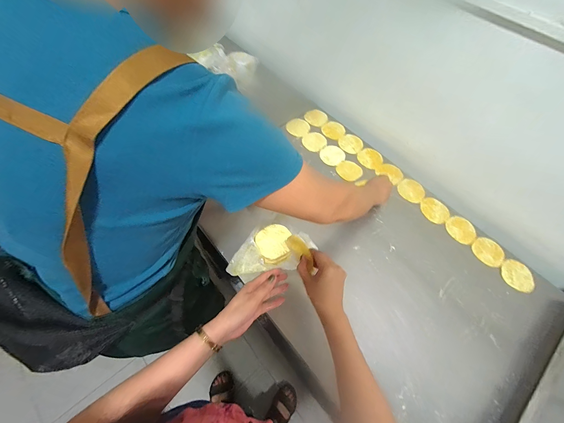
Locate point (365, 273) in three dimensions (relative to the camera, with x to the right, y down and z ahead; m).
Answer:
(0.210, 0.156, 0.631)

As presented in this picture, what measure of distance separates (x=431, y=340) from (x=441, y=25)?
39.44 inches

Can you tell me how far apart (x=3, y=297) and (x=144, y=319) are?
0.652ft

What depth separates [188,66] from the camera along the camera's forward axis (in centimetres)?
24.2

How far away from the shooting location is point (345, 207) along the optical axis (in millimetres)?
453

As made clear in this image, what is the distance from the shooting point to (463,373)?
53.3 centimetres

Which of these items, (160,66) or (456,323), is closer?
(160,66)

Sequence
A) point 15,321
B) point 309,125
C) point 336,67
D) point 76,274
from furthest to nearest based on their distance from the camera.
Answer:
1. point 336,67
2. point 309,125
3. point 15,321
4. point 76,274

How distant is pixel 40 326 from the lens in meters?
0.38

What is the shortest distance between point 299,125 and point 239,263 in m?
0.54

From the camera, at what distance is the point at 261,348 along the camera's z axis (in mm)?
1275

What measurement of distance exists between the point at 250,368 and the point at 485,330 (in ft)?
3.39

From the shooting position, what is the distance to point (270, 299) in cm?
47.3

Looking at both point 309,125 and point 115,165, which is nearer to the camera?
point 115,165

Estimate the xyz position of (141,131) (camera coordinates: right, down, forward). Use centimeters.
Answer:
(-12.8, -7.3, 23.1)

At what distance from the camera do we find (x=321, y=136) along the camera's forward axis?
85.9cm

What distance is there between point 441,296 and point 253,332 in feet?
3.15

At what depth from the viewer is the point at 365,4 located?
881 mm

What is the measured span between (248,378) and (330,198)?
1.10 metres

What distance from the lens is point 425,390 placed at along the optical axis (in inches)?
20.07

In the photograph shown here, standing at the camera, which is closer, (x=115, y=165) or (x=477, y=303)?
(x=115, y=165)

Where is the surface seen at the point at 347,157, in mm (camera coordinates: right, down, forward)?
(216, -179, 825)

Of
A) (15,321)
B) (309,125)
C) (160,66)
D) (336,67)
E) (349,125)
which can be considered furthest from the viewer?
(349,125)
